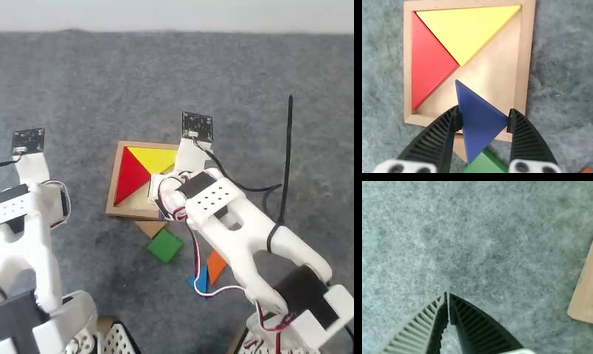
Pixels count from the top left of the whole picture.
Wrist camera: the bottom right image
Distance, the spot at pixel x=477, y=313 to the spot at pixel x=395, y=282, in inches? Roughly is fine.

I'd say 3 inches.

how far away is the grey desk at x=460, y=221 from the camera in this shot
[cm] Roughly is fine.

The camera is 13 centimetres from the grey desk at x=460, y=221.

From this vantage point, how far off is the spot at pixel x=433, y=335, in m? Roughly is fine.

About 0.09 metres.

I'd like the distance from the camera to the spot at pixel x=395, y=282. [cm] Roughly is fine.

The camera is 14 centimetres from the spot at pixel x=395, y=282.

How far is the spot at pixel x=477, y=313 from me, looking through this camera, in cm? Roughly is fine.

That's 10 centimetres.

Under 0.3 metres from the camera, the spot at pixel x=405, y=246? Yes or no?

yes

